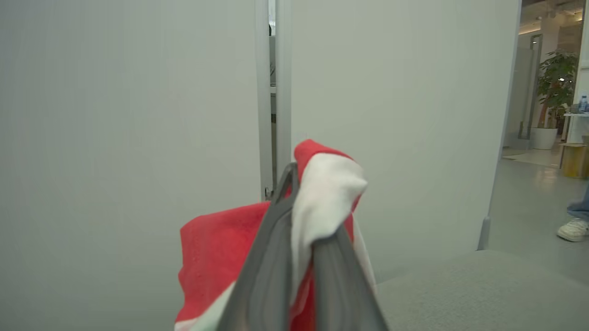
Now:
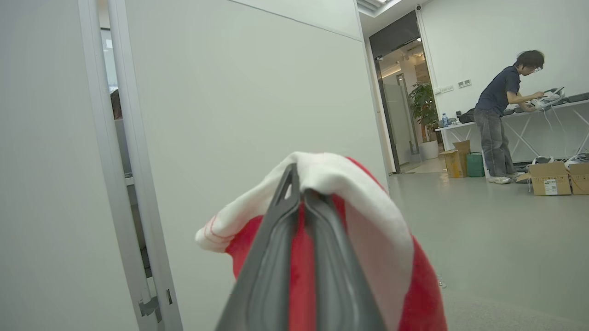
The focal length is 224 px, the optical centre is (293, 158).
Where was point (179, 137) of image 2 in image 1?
[316, 59]
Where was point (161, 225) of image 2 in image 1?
[289, 136]
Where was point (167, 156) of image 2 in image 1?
[303, 76]
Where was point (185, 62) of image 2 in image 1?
out of view
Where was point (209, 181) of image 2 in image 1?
[332, 107]
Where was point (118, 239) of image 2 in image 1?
[258, 138]
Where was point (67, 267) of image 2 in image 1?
[222, 150]
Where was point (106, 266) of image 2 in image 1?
[247, 157]
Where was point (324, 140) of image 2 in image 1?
[446, 91]
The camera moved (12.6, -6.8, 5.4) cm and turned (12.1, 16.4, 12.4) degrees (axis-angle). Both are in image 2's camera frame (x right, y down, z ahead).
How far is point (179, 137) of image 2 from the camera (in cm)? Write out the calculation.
In image 1: (316, 59)
Lens distortion: small
Corrected for the turn = (316, 59) rotated by (-12.1, -16.4, -12.4) degrees = (236, 114)
Disparity in x = 236 - 179 = 57 px
Pixels from centre = 236 - 293 = -57 px
Depth = (focal length * move right - pixels from centre * move ahead) / disparity = (224 * 12.6 - (-57) * 5.4) / 57 = (2822.4 - (-307.8)) / 57 = 3130.2 / 57 = 54.9 cm
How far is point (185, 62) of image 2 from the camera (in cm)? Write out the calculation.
In image 1: out of view, so can't triangulate
Depth ~ 57.0 cm
